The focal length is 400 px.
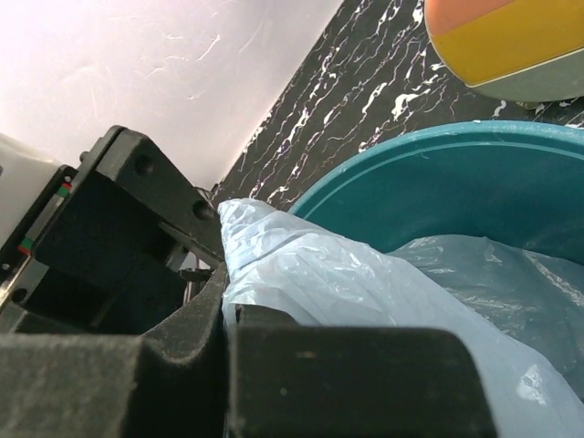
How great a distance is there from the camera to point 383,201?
25.6cm

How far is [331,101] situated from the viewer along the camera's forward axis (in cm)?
65.7

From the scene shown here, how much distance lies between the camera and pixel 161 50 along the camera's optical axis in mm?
666

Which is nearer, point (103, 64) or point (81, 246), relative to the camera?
point (81, 246)

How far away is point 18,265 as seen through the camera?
14.0 cm

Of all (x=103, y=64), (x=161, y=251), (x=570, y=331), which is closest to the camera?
(x=161, y=251)

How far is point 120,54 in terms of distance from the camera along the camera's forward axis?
2.092ft

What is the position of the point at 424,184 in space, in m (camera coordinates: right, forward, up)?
(0.076, 0.237, 0.020)

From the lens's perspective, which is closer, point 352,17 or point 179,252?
point 179,252

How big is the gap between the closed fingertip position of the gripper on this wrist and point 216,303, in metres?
0.049

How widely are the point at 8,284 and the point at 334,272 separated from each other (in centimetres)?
12.1

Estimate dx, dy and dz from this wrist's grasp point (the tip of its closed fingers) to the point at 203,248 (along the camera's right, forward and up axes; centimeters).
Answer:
(-1.7, 2.2, 0.6)

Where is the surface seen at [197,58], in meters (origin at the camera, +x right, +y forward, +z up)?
(-0.172, 0.704, 0.290)

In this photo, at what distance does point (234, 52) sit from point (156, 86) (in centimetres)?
15.7

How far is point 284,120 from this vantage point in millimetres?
730

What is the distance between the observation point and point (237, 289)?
0.357 ft

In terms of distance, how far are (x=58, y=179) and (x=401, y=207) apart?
7.83 inches

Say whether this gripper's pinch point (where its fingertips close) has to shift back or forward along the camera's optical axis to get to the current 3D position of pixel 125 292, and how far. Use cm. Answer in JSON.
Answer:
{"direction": "forward", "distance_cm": 2.1}

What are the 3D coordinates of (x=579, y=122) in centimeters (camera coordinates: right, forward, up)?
(28.0, 41.1, 9.4)

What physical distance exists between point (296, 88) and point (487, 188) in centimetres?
56.8

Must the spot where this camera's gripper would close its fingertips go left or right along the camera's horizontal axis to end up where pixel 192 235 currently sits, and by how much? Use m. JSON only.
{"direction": "left", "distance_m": 0.021}

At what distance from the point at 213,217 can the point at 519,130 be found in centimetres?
13.3

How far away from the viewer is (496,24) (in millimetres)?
318

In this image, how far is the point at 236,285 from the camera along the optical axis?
0.368 feet

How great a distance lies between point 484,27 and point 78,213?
32.8 cm

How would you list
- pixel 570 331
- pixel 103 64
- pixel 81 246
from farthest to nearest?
pixel 103 64
pixel 570 331
pixel 81 246

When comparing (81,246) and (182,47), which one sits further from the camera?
(182,47)
